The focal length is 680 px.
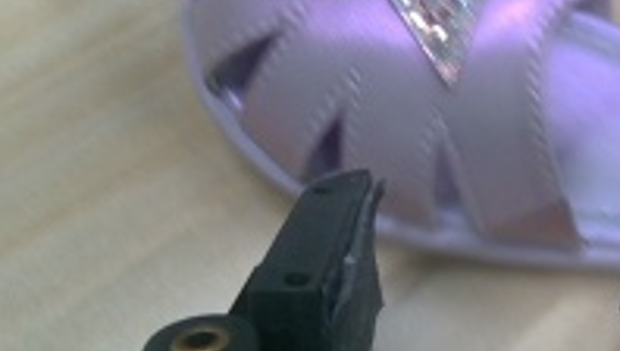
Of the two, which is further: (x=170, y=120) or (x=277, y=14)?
(x=170, y=120)

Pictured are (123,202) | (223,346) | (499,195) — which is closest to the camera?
(223,346)

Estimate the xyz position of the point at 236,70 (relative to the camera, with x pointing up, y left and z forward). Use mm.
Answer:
(19, 13, 130)

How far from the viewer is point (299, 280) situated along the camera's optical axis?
73 mm

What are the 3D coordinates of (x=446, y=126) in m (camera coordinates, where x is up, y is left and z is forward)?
(0.008, -0.023, 0.110)

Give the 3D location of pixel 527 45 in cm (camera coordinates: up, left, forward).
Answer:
(2.1, -3.4, 10.4)

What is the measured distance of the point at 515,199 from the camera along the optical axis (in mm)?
110

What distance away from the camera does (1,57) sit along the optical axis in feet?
0.51

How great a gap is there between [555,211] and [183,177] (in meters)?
0.07

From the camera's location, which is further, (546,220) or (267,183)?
(267,183)

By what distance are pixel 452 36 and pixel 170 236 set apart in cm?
6.5

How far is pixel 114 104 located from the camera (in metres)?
0.15

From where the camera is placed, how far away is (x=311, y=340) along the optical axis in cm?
7.0

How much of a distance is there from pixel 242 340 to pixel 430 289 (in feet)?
0.22

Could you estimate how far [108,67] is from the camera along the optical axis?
15.4cm

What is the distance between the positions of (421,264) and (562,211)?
0.03 meters

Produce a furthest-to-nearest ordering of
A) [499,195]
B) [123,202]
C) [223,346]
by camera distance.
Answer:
[123,202] > [499,195] > [223,346]

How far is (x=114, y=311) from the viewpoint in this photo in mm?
129

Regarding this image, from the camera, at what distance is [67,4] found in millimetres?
162

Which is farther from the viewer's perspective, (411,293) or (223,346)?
(411,293)

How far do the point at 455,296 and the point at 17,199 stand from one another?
3.33 inches

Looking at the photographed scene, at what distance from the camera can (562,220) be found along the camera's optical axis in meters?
0.11
